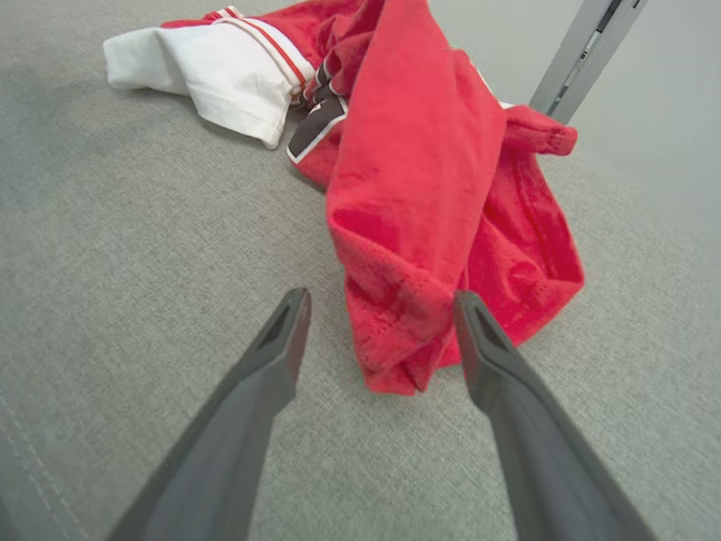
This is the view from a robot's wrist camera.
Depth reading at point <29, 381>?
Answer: 14.0 cm
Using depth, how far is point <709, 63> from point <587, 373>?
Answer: 57.7 cm
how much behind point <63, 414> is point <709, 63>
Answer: 34.1 cm
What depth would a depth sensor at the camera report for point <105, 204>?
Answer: 19.1 cm
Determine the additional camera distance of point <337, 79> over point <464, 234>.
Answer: 6.5 cm
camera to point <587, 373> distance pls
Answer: 17.6 cm
